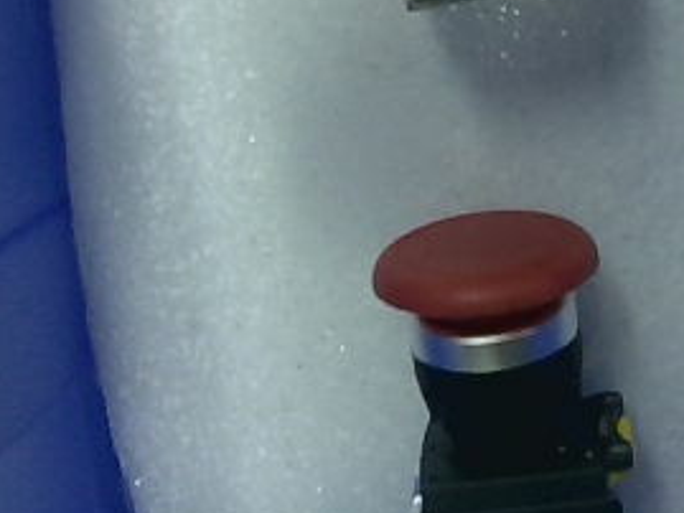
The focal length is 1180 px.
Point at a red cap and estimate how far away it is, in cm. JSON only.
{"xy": [476, 275], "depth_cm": 19.1}
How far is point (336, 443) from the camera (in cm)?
23.8
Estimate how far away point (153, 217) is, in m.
0.227
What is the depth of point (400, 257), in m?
0.201
